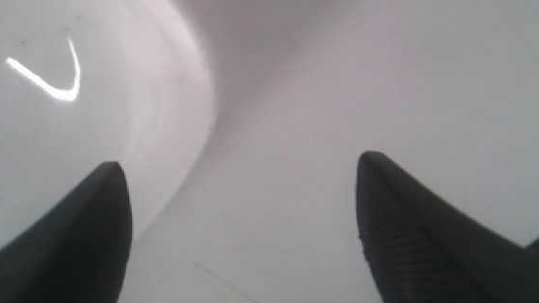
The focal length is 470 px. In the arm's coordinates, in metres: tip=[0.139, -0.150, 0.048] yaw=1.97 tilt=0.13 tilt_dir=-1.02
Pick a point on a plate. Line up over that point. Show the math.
Plate: at (22, 1)
Going straight down, the gripper lands at: (249, 124)
Offset right in the image ≈ -0.082 m
Offset up in the image ≈ 0.041 m
Image right, in the arm's axes = (cos(yaw), sin(yaw)) = (cos(1.97), sin(1.97)) = (-0.389, 0.921)
Image up, in the arm's axes = (-sin(yaw), cos(yaw)) = (-0.921, -0.389)
Move = offset right × image right + offset up × image up = -0.082 × (-0.389, 0.921) + 0.041 × (-0.921, -0.389) = (-0.006, -0.091) m
New position = tip + move = (0.139, -0.150) + (-0.006, -0.091) = (0.133, -0.241) m
Distance to move = √((-0.006)² + (-0.091)²) = 0.091 m
Lined up before the move (within 0.02 m)? 0.091 ≥ 0.02, so no
